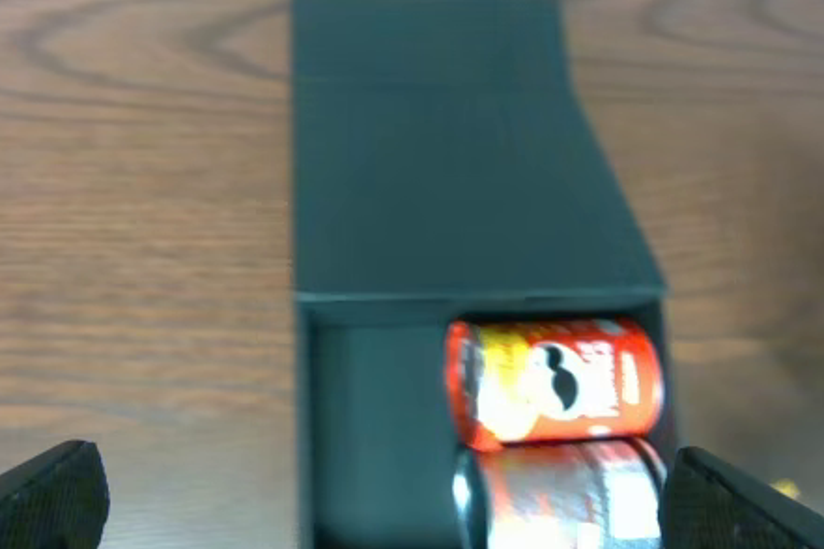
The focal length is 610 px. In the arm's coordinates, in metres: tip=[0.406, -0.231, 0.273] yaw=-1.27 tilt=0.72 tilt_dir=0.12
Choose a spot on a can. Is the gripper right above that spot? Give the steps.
Can: at (552, 381)
Where the gripper would land: (307, 431)
Offset right in the image ~ 0.124 m
Offset up in the image ~ 0.026 m
Image right, in the arm's axes = (cos(yaw), sin(yaw)) = (cos(-1.27), sin(-1.27)) = (0.296, -0.955)
Image up, in the arm's axes = (-sin(yaw), cos(yaw)) = (0.955, 0.296)
Move = offset right * image right + offset up * image up = 0.124 * (0.296, -0.955) + 0.026 * (0.955, 0.296) = (0.062, -0.111) m
Goal = tip + move = (0.406, -0.231) + (0.062, -0.111) = (0.468, -0.342) m
Length of the move = sqrt(0.062**2 + (-0.111)**2) = 0.127 m
Lined up (within 0.02 m)? 0.127 >= 0.02, so no
